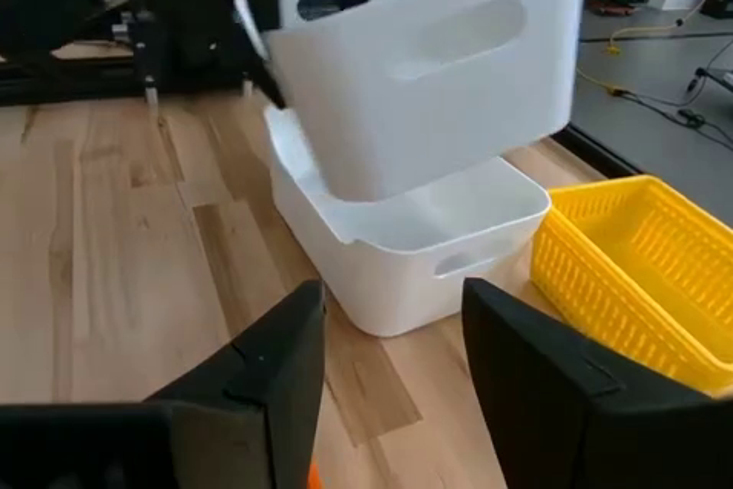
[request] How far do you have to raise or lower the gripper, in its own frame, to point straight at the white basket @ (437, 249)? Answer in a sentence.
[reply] The up/down move of the end effector in its own frame that lines it up with the white basket @ (437, 249) is 6.0 cm down.
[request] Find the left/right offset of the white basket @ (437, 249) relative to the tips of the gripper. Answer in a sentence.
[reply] That's 3.6 cm right.
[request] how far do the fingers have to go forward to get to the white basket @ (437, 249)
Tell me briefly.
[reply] Around 15.9 cm forward.
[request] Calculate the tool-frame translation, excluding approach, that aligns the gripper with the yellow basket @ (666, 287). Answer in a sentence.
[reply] The gripper should go 22.6 cm right and 12.8 cm down.
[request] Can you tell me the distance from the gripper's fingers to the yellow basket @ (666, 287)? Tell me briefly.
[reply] 35.1 cm.
